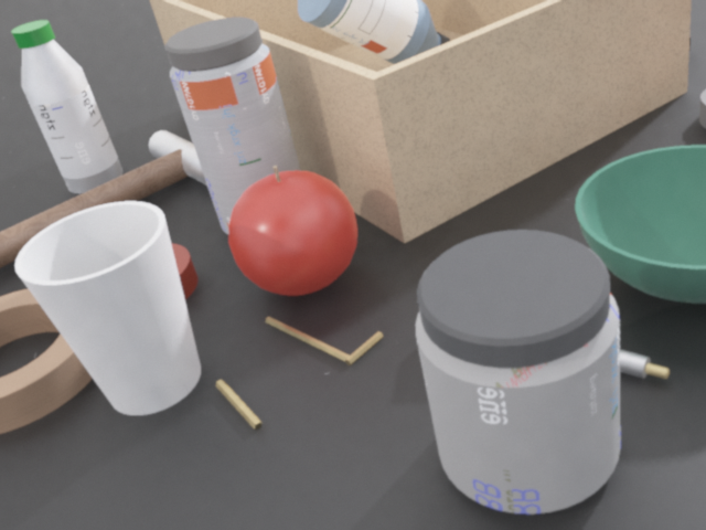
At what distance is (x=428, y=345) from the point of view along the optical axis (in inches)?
12.69

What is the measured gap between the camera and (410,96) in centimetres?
50.0

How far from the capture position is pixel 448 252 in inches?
13.56

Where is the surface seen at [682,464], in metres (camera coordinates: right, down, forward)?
(0.149, 0.090, 0.349)

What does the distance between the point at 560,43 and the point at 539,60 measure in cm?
2.1

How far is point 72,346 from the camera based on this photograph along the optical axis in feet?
1.396

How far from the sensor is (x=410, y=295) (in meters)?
0.494

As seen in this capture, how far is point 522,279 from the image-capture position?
31.7 centimetres

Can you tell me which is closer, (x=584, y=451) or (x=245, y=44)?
(x=584, y=451)

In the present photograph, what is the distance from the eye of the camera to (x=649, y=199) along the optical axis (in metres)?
0.492

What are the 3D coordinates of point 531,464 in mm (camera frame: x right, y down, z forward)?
(73, 82, 319)

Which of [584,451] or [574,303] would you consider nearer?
[574,303]

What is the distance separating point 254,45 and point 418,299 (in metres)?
0.269

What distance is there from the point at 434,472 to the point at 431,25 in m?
0.509

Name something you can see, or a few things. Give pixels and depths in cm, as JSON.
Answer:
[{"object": "jar", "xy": [231, 107], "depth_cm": 52.4}, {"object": "cup", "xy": [117, 303], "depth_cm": 40.0}]

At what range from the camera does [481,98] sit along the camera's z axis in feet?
1.748

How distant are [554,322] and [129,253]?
267mm
